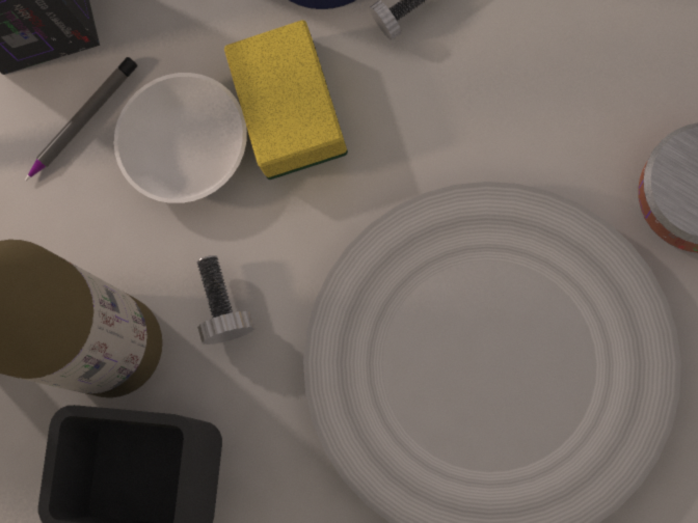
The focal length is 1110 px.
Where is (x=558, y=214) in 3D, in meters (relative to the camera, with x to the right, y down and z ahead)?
(0.144, -0.033, 0.771)

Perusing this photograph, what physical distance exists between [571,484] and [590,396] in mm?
60

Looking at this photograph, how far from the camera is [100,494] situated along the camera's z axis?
780 mm

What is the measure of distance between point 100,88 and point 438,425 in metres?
0.353

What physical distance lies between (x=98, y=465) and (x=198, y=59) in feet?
1.012

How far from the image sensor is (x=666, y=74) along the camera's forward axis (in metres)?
0.798

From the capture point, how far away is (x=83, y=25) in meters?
0.814

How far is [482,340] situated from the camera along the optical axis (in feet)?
2.529

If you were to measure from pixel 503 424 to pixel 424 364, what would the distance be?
6.7cm

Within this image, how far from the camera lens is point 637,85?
31.44 inches

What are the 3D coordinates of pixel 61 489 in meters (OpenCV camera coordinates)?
(-0.188, 0.149, 0.724)

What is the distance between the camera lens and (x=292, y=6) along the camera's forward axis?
839mm

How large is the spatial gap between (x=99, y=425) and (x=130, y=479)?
1.73 inches

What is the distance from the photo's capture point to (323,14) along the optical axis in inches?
32.88

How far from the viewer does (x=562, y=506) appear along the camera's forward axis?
0.735 metres

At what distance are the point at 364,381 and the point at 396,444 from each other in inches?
1.90

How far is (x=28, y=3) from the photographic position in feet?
2.499

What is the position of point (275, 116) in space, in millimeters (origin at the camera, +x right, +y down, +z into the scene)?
(-52, -102, 784)
